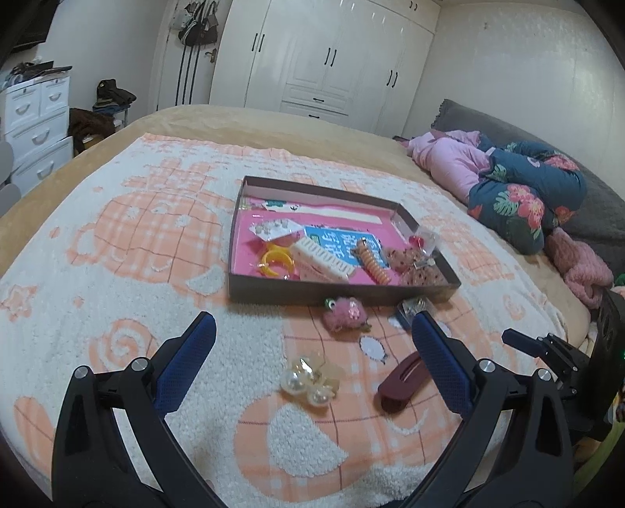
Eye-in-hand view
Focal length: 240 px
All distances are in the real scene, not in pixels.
- d(point (277,170), point (313,301)): 36.9 centimetres
- true distance point (377,417) to point (371,58): 308.5 centimetres
- depth order point (202,93) vs point (277,170) - farther: Point (202,93)
- lens-to-point (180,90) distance: 227.2 centimetres
- nearer of point (371,58) and point (313,301): Point (313,301)
